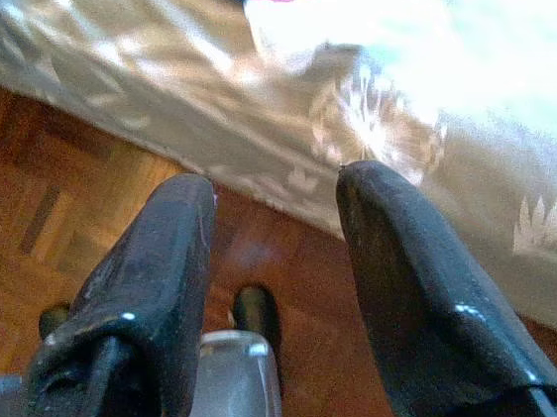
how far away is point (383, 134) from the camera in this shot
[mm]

It's 257 millimetres away.

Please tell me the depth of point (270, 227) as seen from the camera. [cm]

It's about 66.2 centimetres away.

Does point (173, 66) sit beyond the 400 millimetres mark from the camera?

Nope

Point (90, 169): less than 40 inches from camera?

Yep

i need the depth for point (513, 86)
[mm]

The camera is 238 millimetres from point (513, 86).

